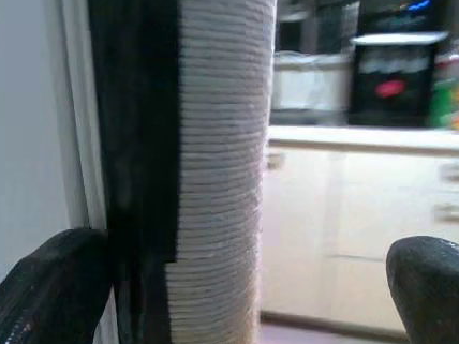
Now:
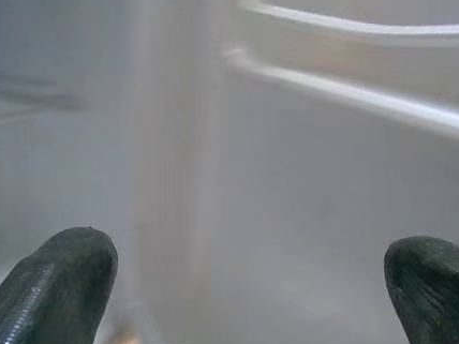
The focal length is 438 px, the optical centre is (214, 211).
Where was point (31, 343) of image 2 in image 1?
on the gripper
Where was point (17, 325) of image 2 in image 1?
on the gripper
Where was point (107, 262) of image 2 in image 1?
on the gripper
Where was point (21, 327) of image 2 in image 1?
on the gripper
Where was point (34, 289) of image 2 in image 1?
on the gripper
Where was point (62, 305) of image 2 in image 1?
on the gripper
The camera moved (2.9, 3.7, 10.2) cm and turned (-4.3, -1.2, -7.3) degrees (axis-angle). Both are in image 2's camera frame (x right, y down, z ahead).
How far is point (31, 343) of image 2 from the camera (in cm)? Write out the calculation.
Match in image 1: it moves with the camera, so can't triangulate
Depth: about 6.2 cm
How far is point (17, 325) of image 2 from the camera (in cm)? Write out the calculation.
Match in image 1: it moves with the camera, so can't triangulate
Depth: about 6.3 cm
